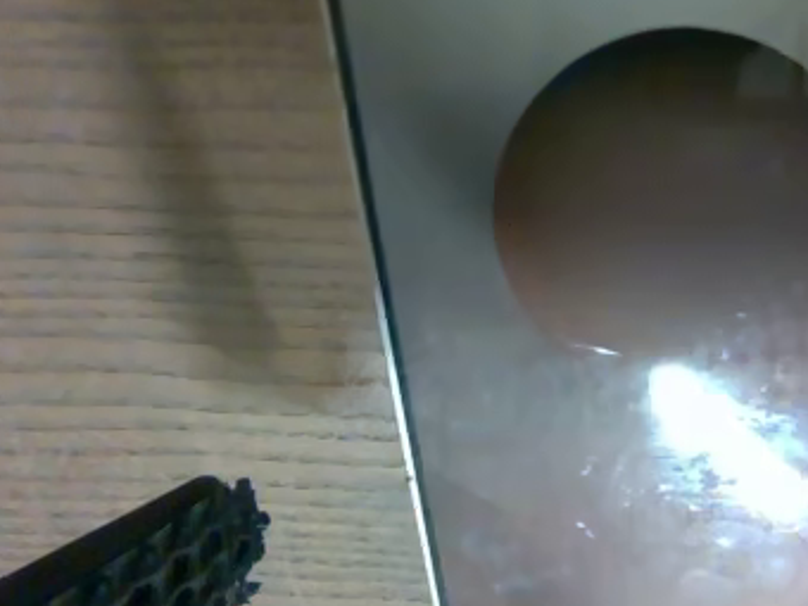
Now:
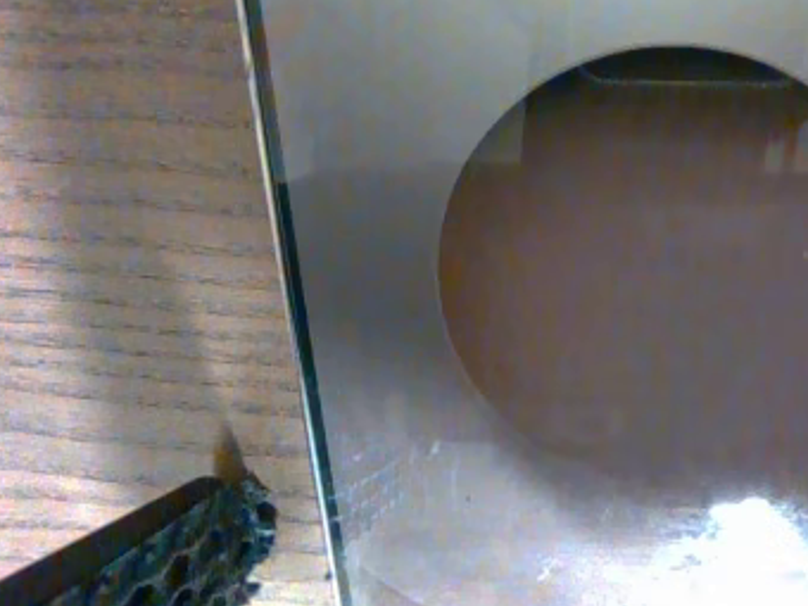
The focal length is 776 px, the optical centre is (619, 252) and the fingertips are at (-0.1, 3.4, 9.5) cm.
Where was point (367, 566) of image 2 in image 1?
[440, 470]
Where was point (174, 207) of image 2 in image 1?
[269, 183]
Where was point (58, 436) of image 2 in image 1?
[177, 375]
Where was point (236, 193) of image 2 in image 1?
[322, 167]
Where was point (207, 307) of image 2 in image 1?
[299, 263]
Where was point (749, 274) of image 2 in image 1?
[744, 213]
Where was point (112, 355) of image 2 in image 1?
[221, 306]
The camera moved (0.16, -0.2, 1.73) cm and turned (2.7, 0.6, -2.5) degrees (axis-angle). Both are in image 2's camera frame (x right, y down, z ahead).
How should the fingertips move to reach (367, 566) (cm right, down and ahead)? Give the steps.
In image 1: (440, 470)
Lens distortion: small
Without the rotation = (440, 470) rotated by (-2.7, -0.6, 2.5) degrees = (418, 502)
Disparity in y = 502 - 566 = -64 px
Pixels from centre = 502 - 252 = 250 px
Depth = (focal length * move down - pixels from centre * move ahead) / disparity = (776 * (-0.2) - 250 * 1.73) / (-64) = (-155.2 - 432.5) / (-64) = -587.7 / (-64) = 9.2 cm
Right of the camera = (x - centre x) * depth / focal length = (367 - 619) * 9.2 / 776 = -3.0 cm
Down from the camera = (y - centre y) * depth / focal length = (566 - 252) * 9.2 / 776 = 3.7 cm
From the fingertips = (right, down, depth) - fingertips = (-3.0, 3.7, 9.2) - (-0.1, 3.4, 9.5) = (-2.9, 0.3, -0.3) cm
Would closing now pinch that exact spot? maybe
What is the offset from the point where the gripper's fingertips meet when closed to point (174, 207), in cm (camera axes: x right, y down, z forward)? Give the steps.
In image 1: (269, 183)
Lens distortion: small
Without the rotation = (269, 183) rotated by (-2.7, -0.6, 2.5) degrees = (263, 204)
Disparity in x = 263 - 174 = 89 px
Pixels from centre = 263 - 619 = -356 px
Depth = (focal length * move right - pixels from centre * move ahead) / disparity = (776 * 0.16 - (-356) * 1.73) / 89 = (124.16 - (-615.88)) / 89 = 740.04 / 89 = 8.3 cm
Right of the camera = (x - centre x) * depth / focal length = (174 - 619) * 8.3 / 776 = -4.8 cm
Down from the camera = (y - centre y) * depth / focal length = (207 - 252) * 8.3 / 776 = -0.5 cm
From the fingertips = (right, down, depth) - fingertips = (-4.8, -0.5, 8.3) - (-0.1, 3.4, 9.5) = (-4.7, -3.9, -1.2) cm
Would closing now pinch that exact spot? no
